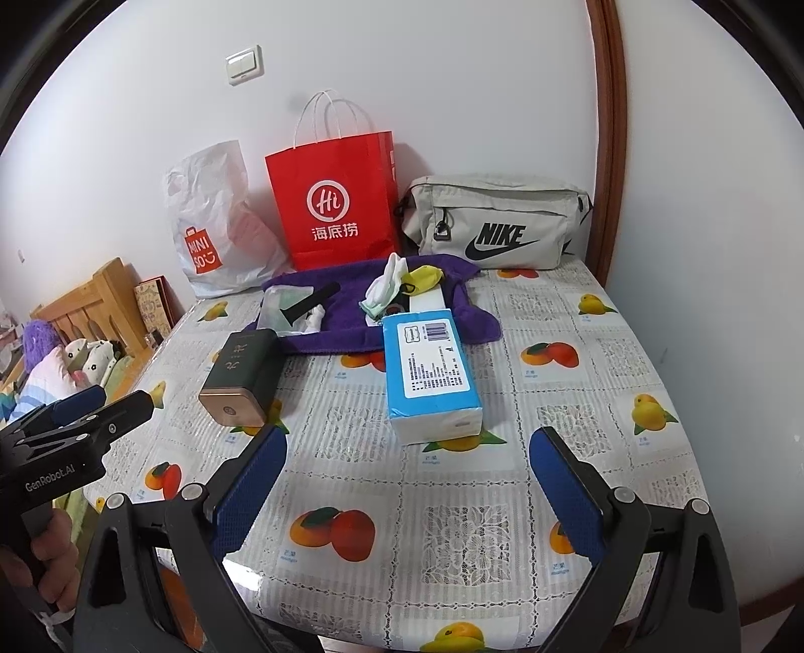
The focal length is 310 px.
How wide does the hand have to open to take the blue tissue pack? In inches, please. Reply in plain English.
Answer:
I'd estimate 3.4 inches.
need distance the blue tissue pack @ x=433, y=402 to the purple towel @ x=344, y=332
In inches, please. Reply in plain English.
Answer:
Best guess: 7.1 inches.
Which has more distance from the camera: the blue tissue pack or the purple towel? Reply in plain English.
Answer:
The purple towel is the more distant one.
